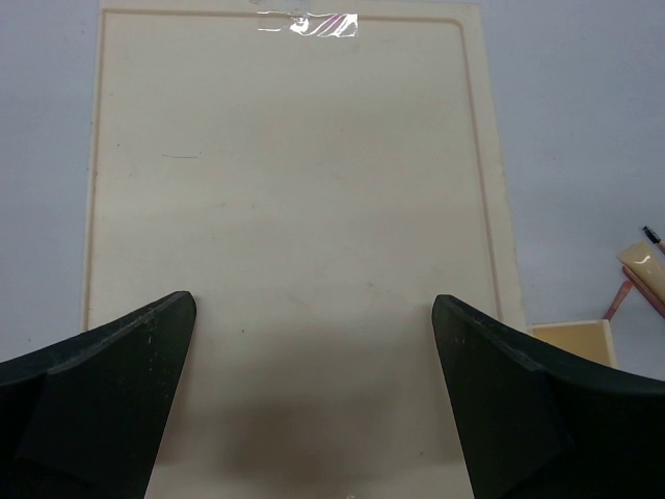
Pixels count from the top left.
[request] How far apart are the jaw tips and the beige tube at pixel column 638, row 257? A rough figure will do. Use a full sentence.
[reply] The gap from the gripper tips to the beige tube at pixel column 638, row 257 is around 437 mm.
